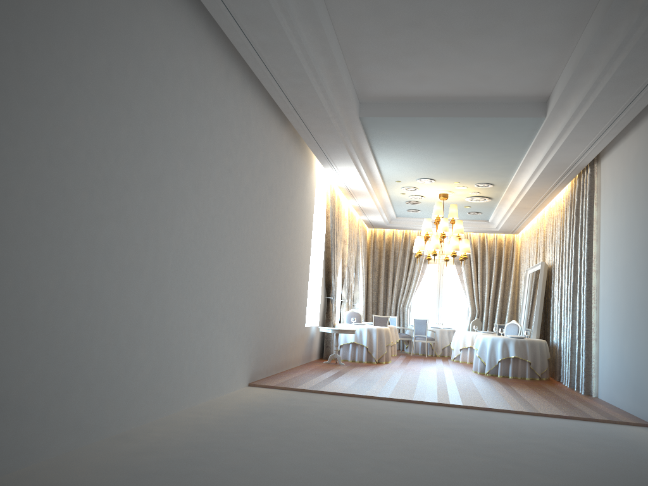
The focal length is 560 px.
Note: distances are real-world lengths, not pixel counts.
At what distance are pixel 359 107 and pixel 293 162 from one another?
164 centimetres

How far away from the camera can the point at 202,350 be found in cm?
649

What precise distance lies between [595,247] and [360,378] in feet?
15.6

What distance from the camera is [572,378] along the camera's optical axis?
10.7 m

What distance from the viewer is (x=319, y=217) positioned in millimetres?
13267

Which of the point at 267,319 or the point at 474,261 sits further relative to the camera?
the point at 474,261

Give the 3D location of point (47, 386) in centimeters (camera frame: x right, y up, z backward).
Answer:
(-192, -99, -389)

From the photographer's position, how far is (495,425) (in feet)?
21.2

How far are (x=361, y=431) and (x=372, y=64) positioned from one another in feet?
16.0

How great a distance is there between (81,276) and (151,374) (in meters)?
1.51

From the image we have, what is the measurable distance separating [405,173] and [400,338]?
21.0ft

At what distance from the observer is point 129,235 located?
4834mm

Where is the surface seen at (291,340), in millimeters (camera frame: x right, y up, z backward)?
(-611, -1820, -10514)

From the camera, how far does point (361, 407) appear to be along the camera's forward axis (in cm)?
701

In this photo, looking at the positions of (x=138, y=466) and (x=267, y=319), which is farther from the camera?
(x=267, y=319)

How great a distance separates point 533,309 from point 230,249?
30.5 ft

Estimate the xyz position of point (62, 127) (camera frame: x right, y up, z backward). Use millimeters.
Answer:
(-1827, 806, -3918)

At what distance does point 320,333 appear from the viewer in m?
13.2

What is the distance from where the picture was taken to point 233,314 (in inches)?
293

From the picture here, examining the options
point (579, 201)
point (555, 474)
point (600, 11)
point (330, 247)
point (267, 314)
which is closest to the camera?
point (555, 474)

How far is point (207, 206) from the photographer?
642 cm

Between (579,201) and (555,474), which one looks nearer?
(555,474)

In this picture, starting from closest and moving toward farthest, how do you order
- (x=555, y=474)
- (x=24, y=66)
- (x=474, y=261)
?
(x=24, y=66) < (x=555, y=474) < (x=474, y=261)
